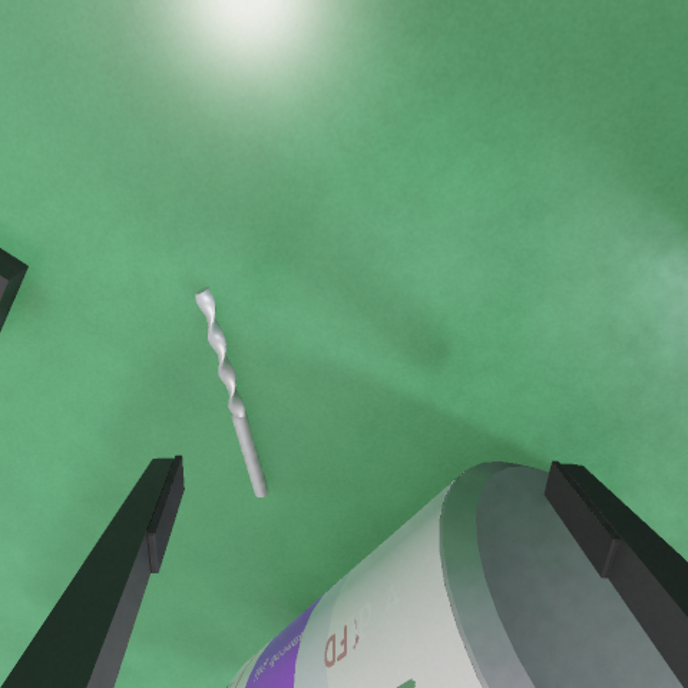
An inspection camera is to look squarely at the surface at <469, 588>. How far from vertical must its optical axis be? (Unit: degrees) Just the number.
80
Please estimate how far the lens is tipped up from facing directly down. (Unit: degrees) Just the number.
33
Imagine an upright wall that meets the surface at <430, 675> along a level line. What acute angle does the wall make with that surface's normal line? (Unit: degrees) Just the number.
65
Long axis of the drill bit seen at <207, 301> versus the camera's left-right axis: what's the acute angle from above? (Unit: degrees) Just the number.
83
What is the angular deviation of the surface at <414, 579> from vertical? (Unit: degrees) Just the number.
4
